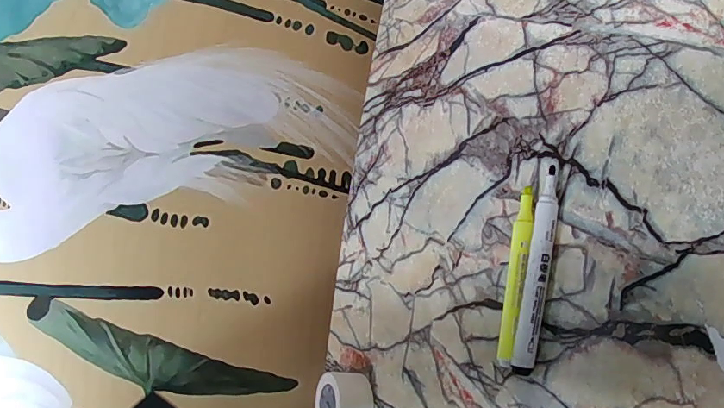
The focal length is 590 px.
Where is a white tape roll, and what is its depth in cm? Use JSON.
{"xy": [343, 405], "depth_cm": 54.3}
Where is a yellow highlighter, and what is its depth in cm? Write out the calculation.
Location: (519, 279)
Edges: (505, 361), (527, 186)
Apparent size = sqrt((527 - 505)^2 + (361 - 186)^2) = 176 px
Actual size: about 11.9 cm
Distance from the camera = focal length * actual size / apparent size = 590 * 11.9 / 176 = 39.9 cm
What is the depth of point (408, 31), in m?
0.598
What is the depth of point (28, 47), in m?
0.512
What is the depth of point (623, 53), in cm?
33.8
